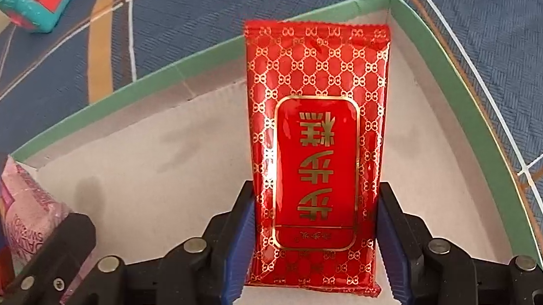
**the long red packet @ (317, 79) broader than 20 mm**
yes

**Find the depth of the long red packet @ (317, 79).**
~102 mm

